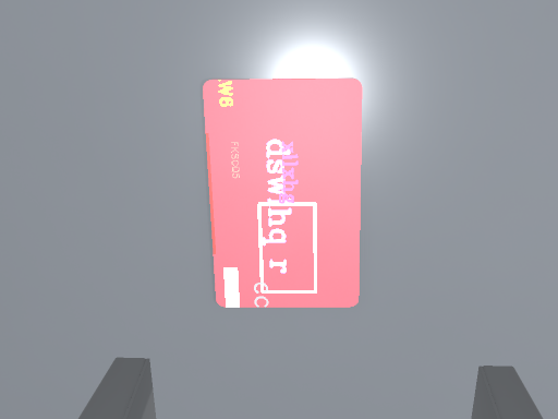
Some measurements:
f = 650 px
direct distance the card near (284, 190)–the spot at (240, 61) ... 4.7 centimetres
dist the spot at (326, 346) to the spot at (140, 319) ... 7.3 centimetres
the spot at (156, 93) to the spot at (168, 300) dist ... 7.9 centimetres
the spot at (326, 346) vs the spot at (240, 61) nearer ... the spot at (240, 61)
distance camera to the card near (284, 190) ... 23.0 centimetres
